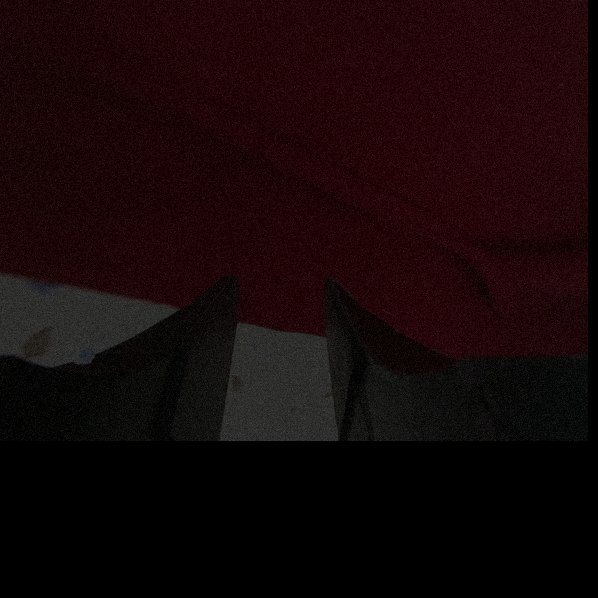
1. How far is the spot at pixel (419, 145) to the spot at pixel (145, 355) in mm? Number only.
205
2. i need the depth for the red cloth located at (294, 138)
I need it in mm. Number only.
202
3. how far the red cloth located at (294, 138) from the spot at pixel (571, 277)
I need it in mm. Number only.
290
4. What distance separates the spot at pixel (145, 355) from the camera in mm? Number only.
71
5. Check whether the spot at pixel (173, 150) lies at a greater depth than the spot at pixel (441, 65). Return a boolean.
false
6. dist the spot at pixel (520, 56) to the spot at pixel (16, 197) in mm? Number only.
301
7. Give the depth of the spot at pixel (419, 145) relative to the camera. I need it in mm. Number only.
228
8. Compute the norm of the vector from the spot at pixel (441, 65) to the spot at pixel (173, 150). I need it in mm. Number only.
164
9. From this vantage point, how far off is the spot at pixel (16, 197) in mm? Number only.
168
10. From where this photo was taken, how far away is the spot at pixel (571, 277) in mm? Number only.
318
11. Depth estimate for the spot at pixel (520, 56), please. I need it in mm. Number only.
232
